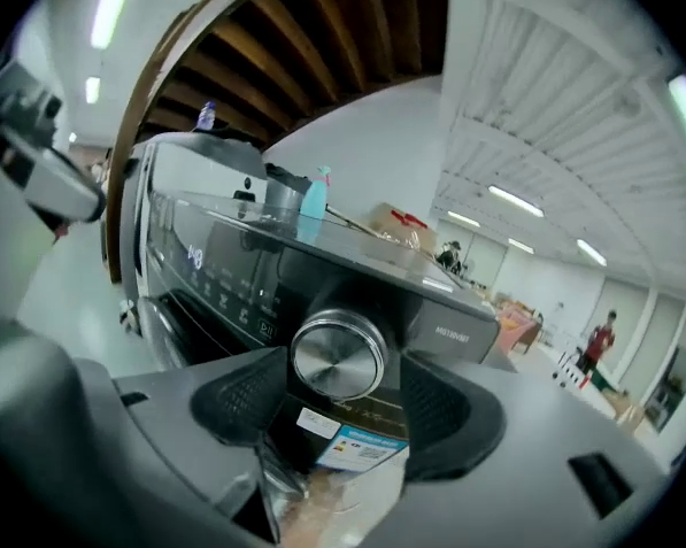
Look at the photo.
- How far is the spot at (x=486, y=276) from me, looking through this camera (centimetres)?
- 548.6 centimetres
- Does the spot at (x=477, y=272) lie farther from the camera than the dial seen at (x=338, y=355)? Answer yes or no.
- yes
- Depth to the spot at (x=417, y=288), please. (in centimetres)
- 10.5 centimetres
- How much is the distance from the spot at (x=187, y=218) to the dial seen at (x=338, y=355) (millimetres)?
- 209 millimetres
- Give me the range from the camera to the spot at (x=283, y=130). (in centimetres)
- 141.0 centimetres
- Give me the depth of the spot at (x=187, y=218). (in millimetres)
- 150 millimetres
